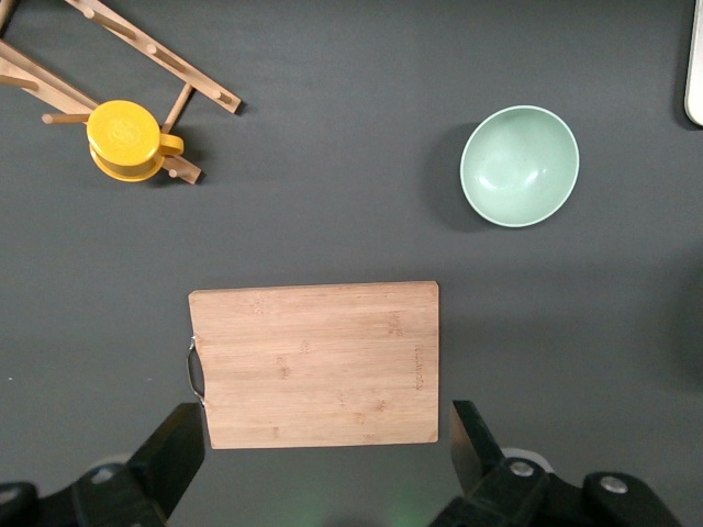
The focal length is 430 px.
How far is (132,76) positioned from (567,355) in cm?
67.3

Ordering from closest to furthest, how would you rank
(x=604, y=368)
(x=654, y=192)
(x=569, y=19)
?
(x=569, y=19), (x=654, y=192), (x=604, y=368)

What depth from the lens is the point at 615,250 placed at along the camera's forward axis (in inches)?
21.92

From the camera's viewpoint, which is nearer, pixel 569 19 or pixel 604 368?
pixel 569 19

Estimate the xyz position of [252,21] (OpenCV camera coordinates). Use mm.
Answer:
(-121, -290, 497)

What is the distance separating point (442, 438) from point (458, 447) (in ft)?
1.738

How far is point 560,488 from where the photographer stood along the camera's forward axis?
10.4 centimetres

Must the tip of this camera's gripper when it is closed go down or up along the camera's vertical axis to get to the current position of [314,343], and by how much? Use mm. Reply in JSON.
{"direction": "down", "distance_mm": 39}

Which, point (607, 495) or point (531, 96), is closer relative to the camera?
point (607, 495)

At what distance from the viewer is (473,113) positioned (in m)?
0.519

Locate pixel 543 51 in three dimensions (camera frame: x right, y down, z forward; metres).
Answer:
(0.224, -0.258, 0.502)

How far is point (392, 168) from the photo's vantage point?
0.535 m

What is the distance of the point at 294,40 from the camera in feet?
1.644

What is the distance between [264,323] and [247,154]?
0.723 feet

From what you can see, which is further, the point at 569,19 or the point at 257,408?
the point at 257,408

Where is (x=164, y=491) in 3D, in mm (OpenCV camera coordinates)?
(-54, 64, 120)

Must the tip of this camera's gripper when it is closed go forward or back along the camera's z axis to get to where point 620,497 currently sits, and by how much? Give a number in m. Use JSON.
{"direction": "back", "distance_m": 0.073}

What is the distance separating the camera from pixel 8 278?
0.572m

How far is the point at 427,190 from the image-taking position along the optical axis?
54.1 centimetres

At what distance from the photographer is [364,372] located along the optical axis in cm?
58.5

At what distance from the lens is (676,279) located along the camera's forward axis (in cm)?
56.5

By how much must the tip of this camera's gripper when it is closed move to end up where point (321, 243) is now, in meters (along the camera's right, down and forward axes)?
(-0.033, -0.095, 0.394)

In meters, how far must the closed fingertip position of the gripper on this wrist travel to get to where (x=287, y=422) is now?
0.477

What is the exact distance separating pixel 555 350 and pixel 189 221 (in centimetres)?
52.7

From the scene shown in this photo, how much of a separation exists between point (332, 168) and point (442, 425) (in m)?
0.396

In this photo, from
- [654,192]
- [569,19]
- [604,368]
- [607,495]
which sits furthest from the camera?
[604,368]

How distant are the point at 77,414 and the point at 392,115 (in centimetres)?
61.5
